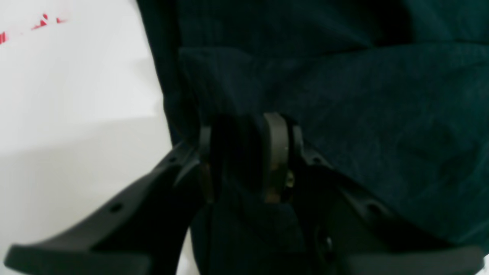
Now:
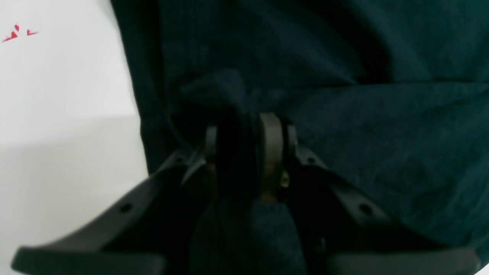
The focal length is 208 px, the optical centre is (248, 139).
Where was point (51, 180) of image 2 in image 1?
[84, 156]
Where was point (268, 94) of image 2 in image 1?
[280, 62]
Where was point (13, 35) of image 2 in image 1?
[42, 23]
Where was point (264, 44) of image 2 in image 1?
[274, 11]
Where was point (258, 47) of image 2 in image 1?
[269, 14]
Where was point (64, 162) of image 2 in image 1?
[94, 138]
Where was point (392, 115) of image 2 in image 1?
[414, 77]
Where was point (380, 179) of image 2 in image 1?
[402, 145]
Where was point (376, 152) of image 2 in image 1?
[397, 118]
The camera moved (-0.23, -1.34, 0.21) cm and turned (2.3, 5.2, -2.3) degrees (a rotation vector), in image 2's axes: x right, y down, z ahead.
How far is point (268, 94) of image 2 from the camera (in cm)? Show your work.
Same point in image 1: (280, 62)
Lens distortion: small
Corrected for the turn = (280, 62) rotated by (-2.3, -5.2, 2.3) degrees = (263, 73)
Disparity in y = 73 − 94 = -21 px
Pixels from centre = 73 − 139 = -66 px
Depth = (focal length × move down − pixels from centre × move ahead) / disparity = (208 × (-1.34) − (-66) × 0.21) / (-21) = (-278.72 − (-13.86)) / (-21) = -264.86 / (-21) = 12.6 cm
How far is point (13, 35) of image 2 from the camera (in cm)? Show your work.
Same point in image 1: (42, 23)
Lens distortion: too large to triangulate
Estimated depth ≈ 11.3 cm
